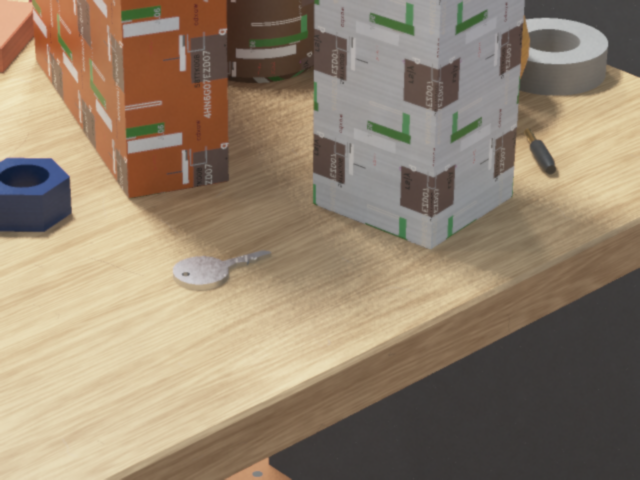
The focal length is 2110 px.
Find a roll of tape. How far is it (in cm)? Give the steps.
Pixel: (563, 58)
Edges: (529, 54), (605, 62)
Apparent size = √((605 - 529)² + (62 - 54)²) = 76 px
True size ≈ 4.3 cm
Depth = focal length · true size / apparent size = 2110 · 4.3 / 76 = 119.4 cm
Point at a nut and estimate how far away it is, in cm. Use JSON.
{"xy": [33, 194], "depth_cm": 100.2}
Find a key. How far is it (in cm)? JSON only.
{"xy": [210, 270], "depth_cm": 97.5}
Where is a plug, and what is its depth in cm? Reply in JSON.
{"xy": [540, 153], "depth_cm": 107.3}
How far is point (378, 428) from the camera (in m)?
2.004
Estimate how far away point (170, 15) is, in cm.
100.2
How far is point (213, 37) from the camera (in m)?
1.017
